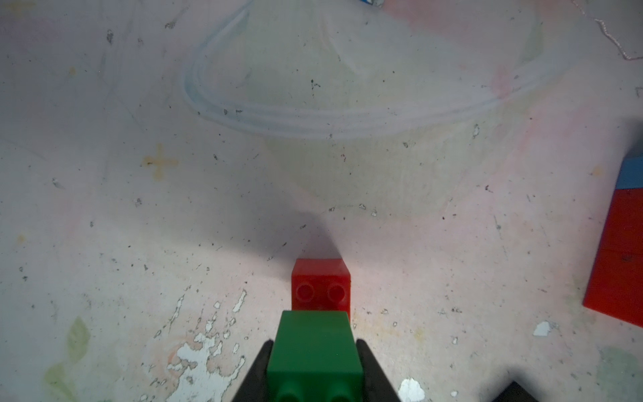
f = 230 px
I need to move sideways to line up with the small red brick at [320, 285], and the move is 0.3 centimeters right.
The gap between the jaw tips and the green brick at [314, 344] is about 1.7 centimeters.
The approach depth from the fingertips to the small red brick at [320, 285] is about 2.5 centimeters.
